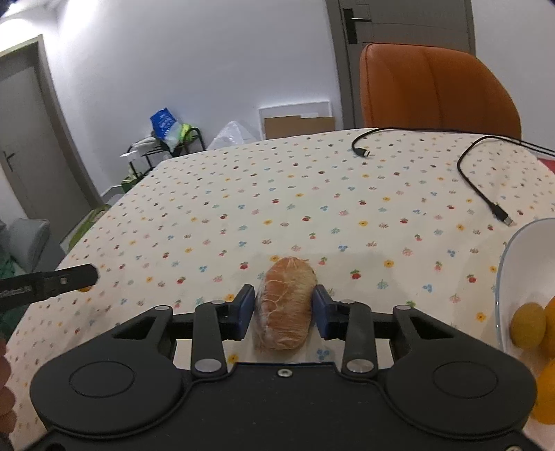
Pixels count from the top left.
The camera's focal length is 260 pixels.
Input: Give the depth of pixel <159, 259> relative to the camera. I need it in centimeters. Format: JSON
Output: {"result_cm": 23.5}
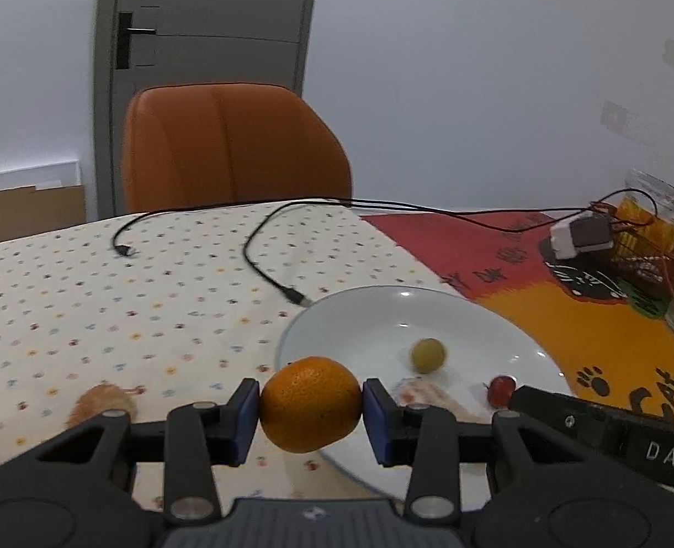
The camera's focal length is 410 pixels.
Input: Give the depth of pixel <113, 436> relative to the camera. I need it in centimeters. Format: JSON
Output: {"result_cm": 7.8}
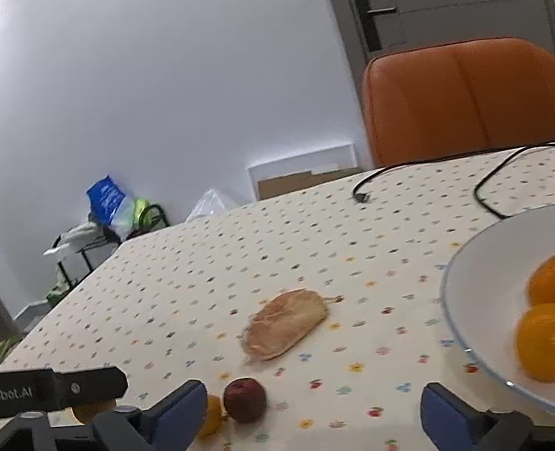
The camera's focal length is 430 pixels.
Input: Give the depth of pixel <393, 296> relative to the camera. I need it in centimeters. Format: JSON
Output: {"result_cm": 29.2}
